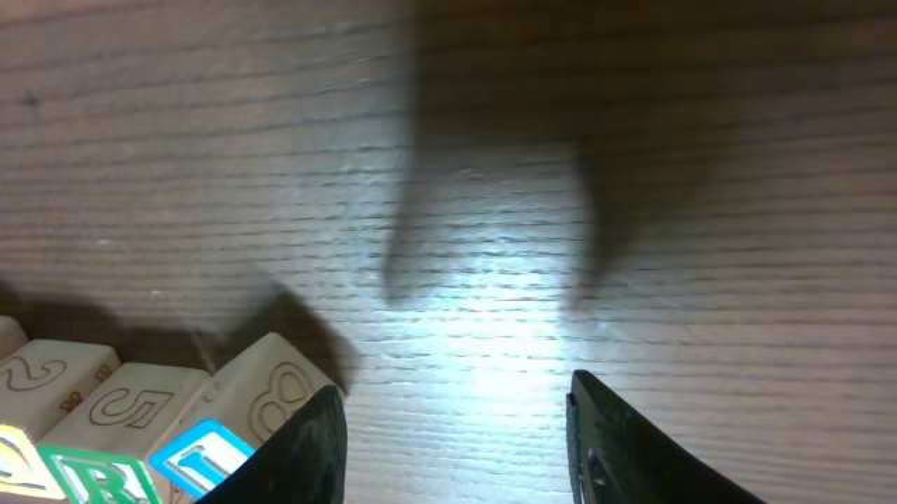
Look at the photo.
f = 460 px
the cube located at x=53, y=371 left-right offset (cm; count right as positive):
-11.0
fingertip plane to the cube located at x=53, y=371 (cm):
2.9
